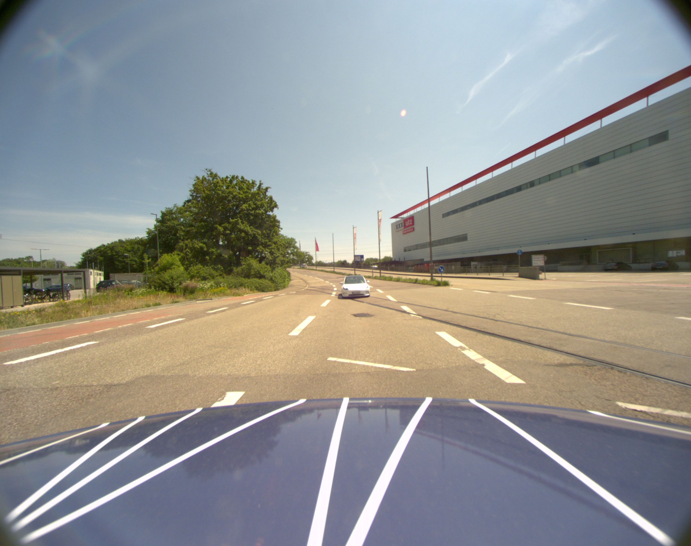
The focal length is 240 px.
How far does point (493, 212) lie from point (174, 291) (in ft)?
261

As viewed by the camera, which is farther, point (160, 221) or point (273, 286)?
point (160, 221)

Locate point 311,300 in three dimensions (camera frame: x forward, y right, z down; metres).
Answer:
(16.22, -2.27, 1.81)

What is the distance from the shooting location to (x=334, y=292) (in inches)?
868

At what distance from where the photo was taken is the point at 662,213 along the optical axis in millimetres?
40084

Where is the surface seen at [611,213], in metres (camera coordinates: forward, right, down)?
(46.33, 50.28, -11.25)

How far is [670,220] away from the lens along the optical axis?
39359 mm

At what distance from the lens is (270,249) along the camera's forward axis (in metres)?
29.9

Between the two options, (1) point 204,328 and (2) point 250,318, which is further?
(2) point 250,318

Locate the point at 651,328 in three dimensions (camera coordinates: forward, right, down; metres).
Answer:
(5.90, 7.41, 1.36)

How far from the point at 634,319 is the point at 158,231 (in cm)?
6182

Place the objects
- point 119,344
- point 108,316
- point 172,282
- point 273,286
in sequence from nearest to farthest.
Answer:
point 119,344 < point 108,316 < point 172,282 < point 273,286

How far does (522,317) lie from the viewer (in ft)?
25.8

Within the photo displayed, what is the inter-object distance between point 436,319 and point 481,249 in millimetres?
79402

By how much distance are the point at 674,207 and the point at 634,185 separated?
6698 millimetres

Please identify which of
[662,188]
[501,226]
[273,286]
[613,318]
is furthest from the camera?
[501,226]

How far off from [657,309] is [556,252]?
62.5 metres

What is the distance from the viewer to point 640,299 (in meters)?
9.96

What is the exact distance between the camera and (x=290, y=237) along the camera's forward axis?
2024 inches

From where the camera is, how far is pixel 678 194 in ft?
126

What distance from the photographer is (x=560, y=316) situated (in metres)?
7.60

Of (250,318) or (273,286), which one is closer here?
(250,318)

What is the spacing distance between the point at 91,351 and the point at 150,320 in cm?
435
